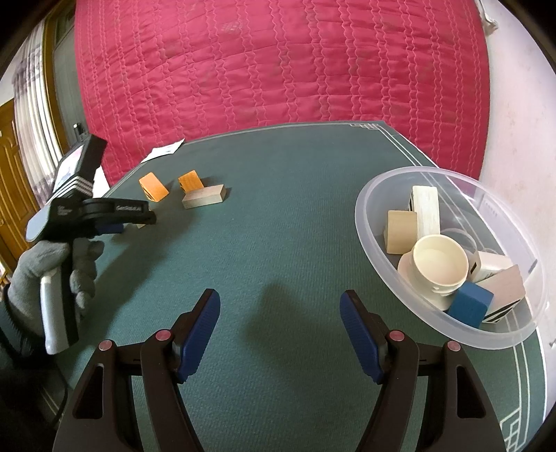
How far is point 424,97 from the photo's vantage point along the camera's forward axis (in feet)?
1.511

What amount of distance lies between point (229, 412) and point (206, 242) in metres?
0.171

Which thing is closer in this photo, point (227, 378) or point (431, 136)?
point (227, 378)

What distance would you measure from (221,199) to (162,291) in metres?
0.148

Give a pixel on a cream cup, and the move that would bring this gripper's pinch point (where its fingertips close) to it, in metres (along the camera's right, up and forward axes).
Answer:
[440, 264], offset (0.122, 0.015, 0.000)

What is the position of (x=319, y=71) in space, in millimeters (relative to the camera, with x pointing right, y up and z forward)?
(122, 483, 487)

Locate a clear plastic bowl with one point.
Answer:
(410, 169)

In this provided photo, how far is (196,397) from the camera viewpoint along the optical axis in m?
0.106

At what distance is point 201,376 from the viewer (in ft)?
0.389

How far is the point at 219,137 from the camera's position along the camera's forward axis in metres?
0.580

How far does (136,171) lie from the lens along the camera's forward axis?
529 millimetres

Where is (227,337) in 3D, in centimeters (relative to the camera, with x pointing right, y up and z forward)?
(-3.7, -7.4, 14.2)

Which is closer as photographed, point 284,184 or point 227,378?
point 227,378

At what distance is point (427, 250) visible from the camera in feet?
0.460

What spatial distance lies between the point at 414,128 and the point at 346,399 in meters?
0.749

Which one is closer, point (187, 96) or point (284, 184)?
point (284, 184)

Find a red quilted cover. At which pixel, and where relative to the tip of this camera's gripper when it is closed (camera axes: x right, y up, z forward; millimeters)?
[278, 70], offset (-1, 528, 370)

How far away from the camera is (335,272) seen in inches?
6.77

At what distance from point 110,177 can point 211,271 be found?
40.75 inches

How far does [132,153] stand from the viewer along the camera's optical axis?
0.700m
